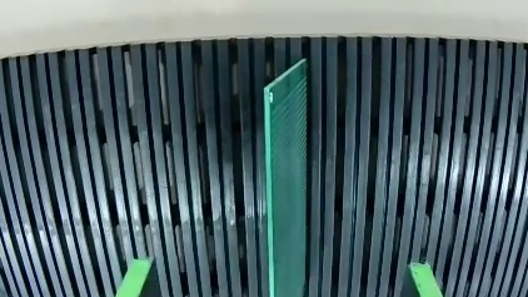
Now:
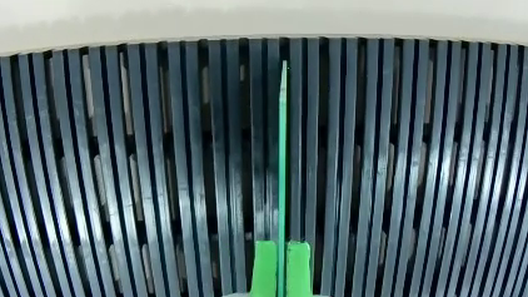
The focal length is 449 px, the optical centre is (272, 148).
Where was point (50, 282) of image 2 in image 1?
[88, 259]
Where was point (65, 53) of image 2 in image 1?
[109, 49]
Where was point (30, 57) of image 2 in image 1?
[76, 52]
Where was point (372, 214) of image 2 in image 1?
[387, 201]
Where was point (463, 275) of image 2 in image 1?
[474, 262]
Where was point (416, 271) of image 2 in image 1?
[428, 256]
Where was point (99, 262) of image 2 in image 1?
[135, 241]
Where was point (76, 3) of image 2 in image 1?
[118, 5]
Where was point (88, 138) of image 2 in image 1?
[128, 126]
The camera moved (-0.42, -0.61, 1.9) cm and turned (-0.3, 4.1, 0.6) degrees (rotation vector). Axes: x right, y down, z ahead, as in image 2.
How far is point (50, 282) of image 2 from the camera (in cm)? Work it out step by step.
Match in image 1: (88, 259)
Lens distortion: too large to triangulate
Depth ≈ 19.4 cm
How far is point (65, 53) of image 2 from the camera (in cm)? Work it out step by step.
Match in image 1: (109, 49)
Lens distortion: too large to triangulate
Depth ≈ 16.7 cm
